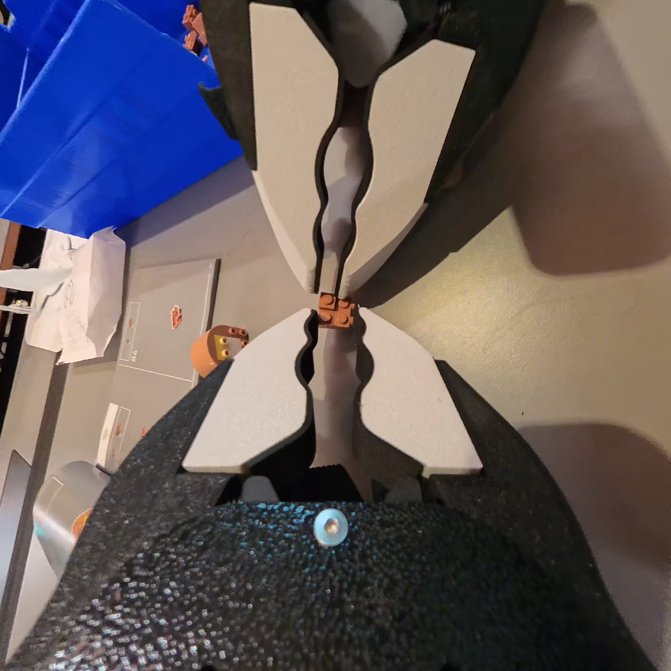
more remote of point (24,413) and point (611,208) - Point (24,413)
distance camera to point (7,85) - 11.3 inches
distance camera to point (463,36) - 3.1 inches
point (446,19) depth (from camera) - 3.0 inches
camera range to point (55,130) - 7.1 inches
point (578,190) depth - 4.3 inches
